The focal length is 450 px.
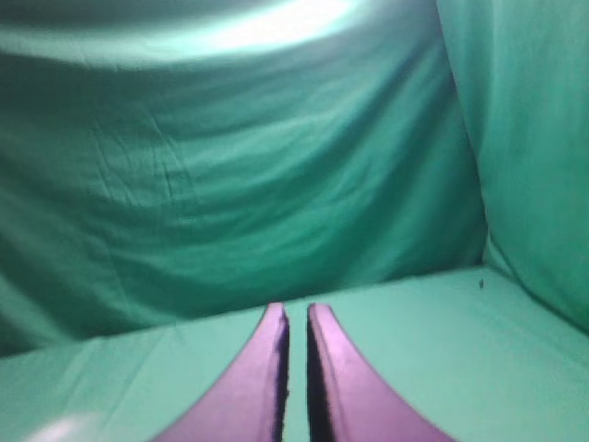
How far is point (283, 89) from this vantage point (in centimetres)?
64.7

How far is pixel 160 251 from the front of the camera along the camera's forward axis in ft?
2.377

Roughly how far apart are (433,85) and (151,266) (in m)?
0.512

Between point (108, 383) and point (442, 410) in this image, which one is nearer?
point (442, 410)

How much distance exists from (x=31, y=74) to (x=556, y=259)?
0.724 m

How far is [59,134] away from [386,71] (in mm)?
481

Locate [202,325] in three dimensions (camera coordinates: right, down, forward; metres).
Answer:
(-0.146, 0.165, 0.732)

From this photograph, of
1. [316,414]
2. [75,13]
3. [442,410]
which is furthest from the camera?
[75,13]

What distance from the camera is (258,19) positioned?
0.619 metres

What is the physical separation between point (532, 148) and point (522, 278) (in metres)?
0.190

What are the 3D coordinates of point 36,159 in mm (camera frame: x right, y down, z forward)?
(-382, -92, 680)

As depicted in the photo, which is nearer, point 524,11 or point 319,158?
point 524,11

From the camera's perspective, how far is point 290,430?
452 mm

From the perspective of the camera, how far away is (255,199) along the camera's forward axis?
697 mm

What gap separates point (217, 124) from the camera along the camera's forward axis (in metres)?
0.664

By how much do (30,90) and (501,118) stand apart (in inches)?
25.35

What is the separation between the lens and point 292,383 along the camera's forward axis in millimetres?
529

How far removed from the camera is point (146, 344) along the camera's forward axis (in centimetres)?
71.4

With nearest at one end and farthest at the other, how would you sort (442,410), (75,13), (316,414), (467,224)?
(316,414), (442,410), (75,13), (467,224)

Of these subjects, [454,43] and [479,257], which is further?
[479,257]

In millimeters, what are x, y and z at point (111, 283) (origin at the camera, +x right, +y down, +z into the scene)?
(-294, 100, 742)

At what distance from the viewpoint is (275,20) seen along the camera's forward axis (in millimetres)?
619

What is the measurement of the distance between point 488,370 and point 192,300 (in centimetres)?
45.9
